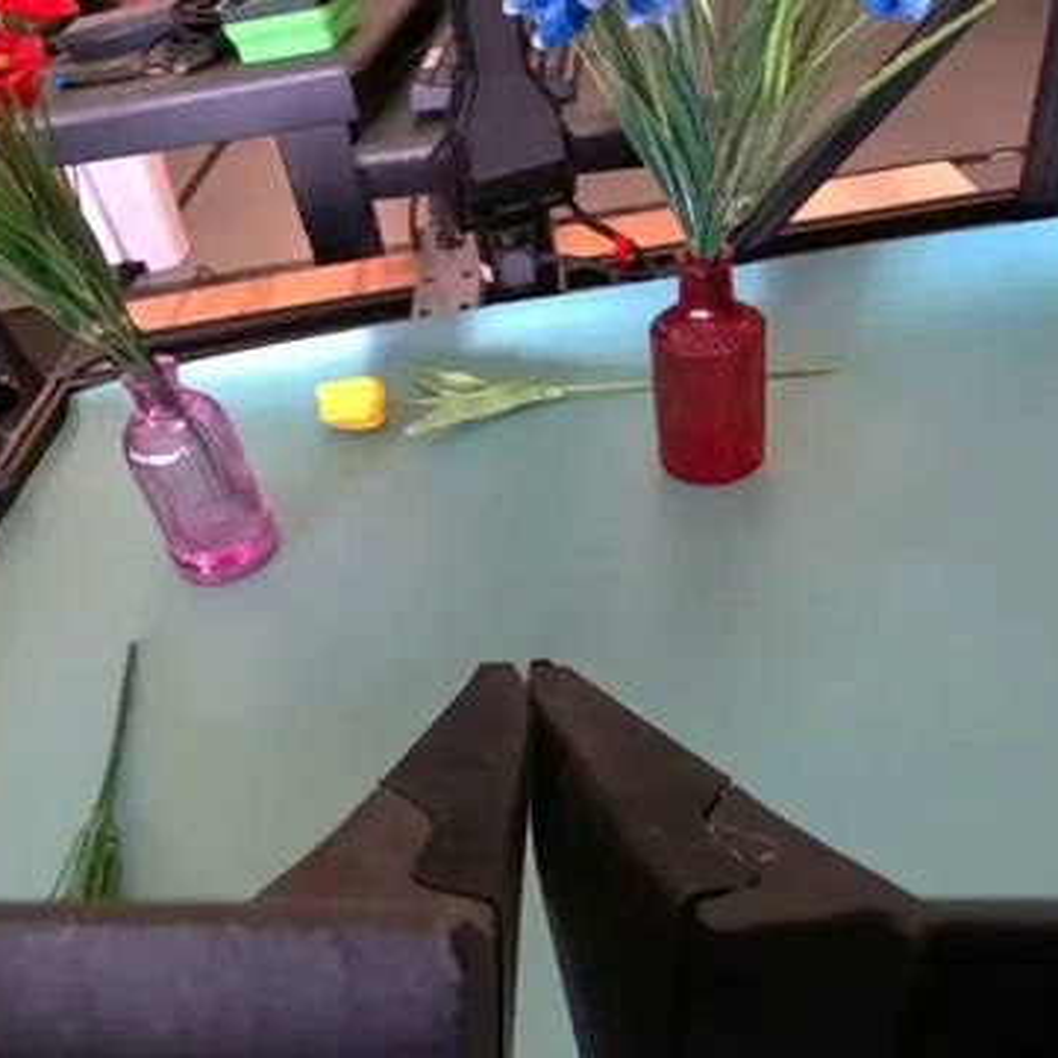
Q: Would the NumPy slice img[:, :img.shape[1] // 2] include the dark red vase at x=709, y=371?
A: No.
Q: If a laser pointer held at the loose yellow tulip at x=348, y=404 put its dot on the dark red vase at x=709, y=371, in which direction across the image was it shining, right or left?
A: Right.
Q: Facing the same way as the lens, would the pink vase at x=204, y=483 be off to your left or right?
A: Left.
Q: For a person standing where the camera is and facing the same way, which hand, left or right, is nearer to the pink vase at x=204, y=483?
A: Left.
